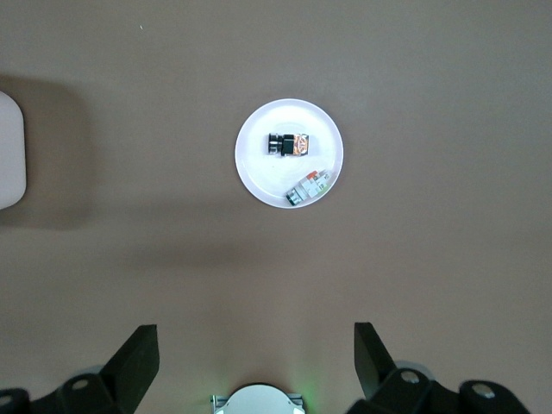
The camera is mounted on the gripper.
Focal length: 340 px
width (the plate):
0.184 m
measured depth of the plate:
0.586 m
